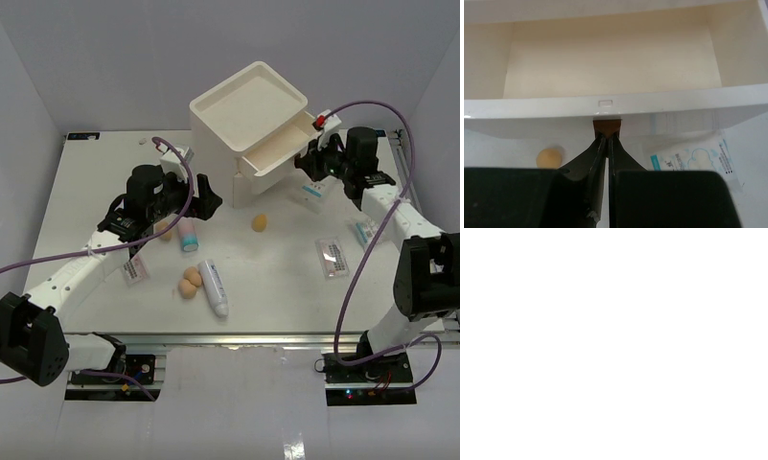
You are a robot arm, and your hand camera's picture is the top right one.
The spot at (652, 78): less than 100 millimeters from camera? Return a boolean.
False
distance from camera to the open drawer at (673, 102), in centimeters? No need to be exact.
The camera is 12 centimeters from the open drawer at (673, 102).
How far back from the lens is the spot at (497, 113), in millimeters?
Roughly 121 millimeters from the viewpoint.
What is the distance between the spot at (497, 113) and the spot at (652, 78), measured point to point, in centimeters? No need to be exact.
14 centimeters or so.
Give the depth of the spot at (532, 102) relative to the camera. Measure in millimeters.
Around 122 millimeters.
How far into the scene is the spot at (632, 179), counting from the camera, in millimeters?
About 32 millimeters.
